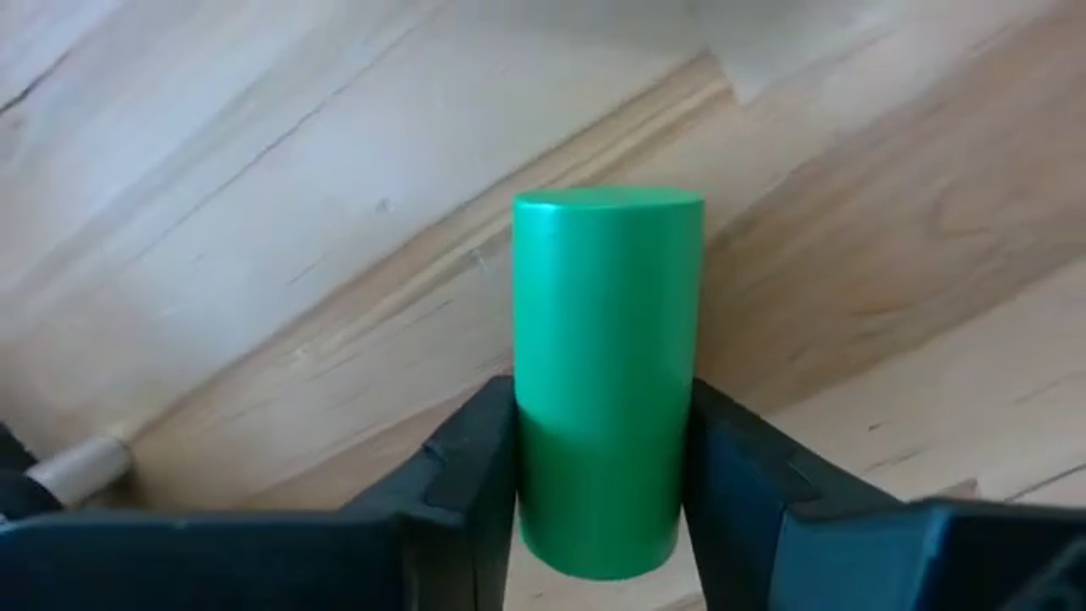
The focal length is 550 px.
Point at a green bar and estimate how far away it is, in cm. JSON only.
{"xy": [604, 240], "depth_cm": 7.5}
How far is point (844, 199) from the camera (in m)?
0.096
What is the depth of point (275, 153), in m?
0.101
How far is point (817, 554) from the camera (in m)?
0.055
